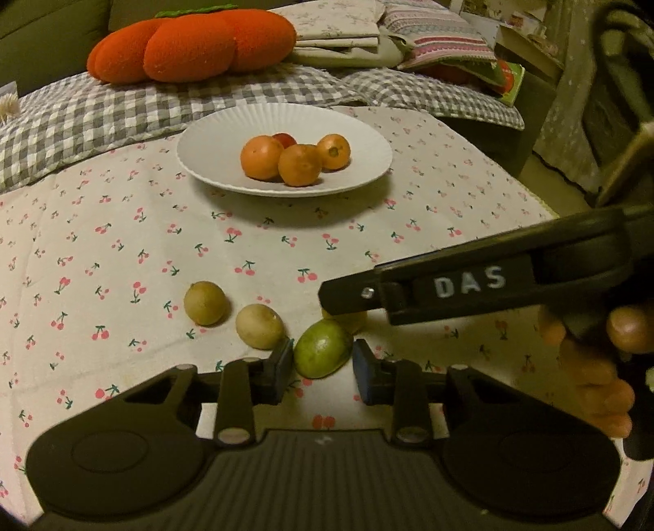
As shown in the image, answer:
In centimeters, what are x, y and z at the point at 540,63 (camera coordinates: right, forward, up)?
(132.6, 115.2, 129.6)

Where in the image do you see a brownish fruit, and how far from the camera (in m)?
[205,303], 0.166 m

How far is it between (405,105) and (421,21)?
1.123ft

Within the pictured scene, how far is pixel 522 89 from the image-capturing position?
2.108 feet

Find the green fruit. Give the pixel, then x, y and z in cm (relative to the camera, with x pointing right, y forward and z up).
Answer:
[322, 347], at (-0.1, 14.7, -3.6)

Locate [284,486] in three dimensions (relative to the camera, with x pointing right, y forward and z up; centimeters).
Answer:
(-0.7, 4.5, -3.9)

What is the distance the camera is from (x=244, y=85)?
0.38 metres

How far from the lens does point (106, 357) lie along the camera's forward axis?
149mm

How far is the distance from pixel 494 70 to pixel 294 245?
815 millimetres

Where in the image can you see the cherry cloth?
(122,253)

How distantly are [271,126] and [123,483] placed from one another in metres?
0.36

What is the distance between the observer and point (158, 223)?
0.737ft

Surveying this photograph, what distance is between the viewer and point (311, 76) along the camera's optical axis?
439mm

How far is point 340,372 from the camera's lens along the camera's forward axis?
16.8cm

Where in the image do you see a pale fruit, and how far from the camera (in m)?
(259, 325), 0.160 m

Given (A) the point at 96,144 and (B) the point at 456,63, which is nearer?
(A) the point at 96,144

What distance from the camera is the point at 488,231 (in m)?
0.28

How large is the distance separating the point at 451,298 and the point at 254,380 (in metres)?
0.07

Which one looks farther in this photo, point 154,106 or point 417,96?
point 417,96

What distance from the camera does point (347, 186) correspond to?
22.3cm

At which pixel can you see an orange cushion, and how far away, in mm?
(191,44), 279 mm

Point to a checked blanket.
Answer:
[82,119]

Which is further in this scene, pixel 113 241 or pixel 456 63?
pixel 456 63
